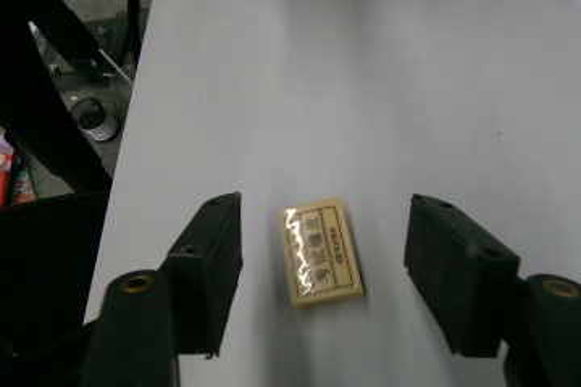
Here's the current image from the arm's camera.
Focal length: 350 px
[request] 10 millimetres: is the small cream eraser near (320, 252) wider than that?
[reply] yes
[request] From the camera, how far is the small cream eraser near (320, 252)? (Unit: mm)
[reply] ~113 millimetres
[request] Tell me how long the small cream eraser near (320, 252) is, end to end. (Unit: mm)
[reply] ~33 millimetres
